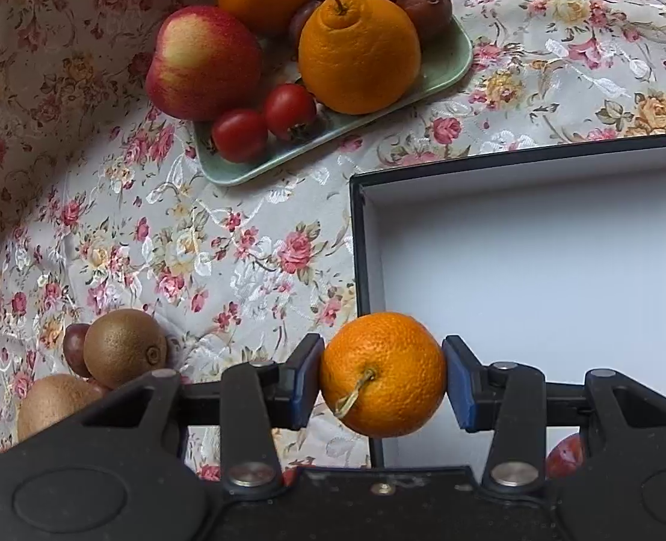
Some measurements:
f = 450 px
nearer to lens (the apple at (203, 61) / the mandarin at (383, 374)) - The mandarin.
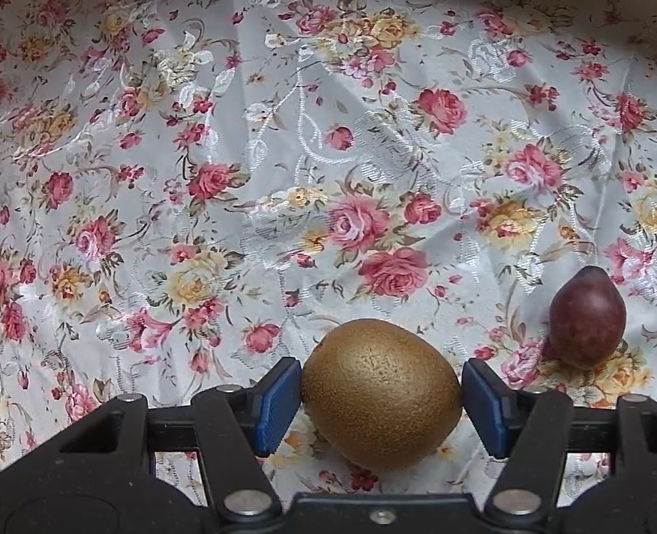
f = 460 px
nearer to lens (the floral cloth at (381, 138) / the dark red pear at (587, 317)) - The dark red pear.
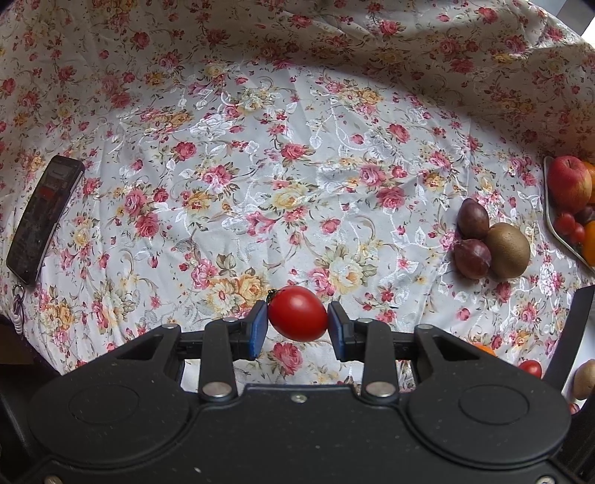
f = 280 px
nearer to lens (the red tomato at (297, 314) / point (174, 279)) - The red tomato at (297, 314).
